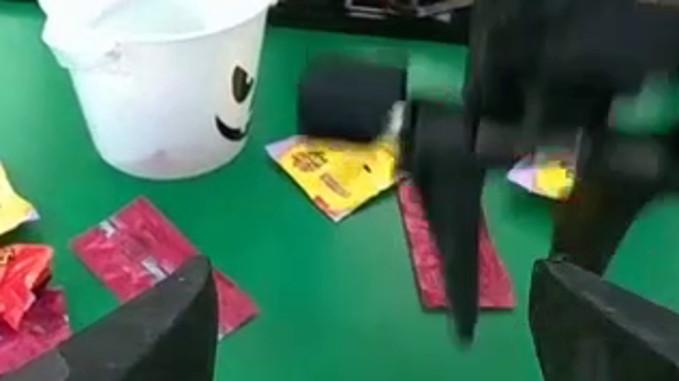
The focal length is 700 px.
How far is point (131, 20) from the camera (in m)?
0.493
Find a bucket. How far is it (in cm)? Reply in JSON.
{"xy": [153, 1], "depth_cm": 49.5}
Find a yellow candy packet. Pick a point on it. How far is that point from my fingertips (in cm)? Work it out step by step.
Where the fingertips would meet: pixel (378, 288), depth ≈ 11.0 cm
Yellow candy packet: pixel (343, 172), depth ≈ 47.1 cm
Ahead = object depth - fingertip depth = 47.1 - 11.0 = 36.1 cm
Right of the fingertips ≈ 1.0 cm
Down from the fingertips ≈ -1.6 cm
Total distance = √(ahead² + right² + down²) = √(36.1² + 1.0² + (-1.6)²) = 36.1 cm
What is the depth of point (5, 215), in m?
0.412
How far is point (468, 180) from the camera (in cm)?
25.5
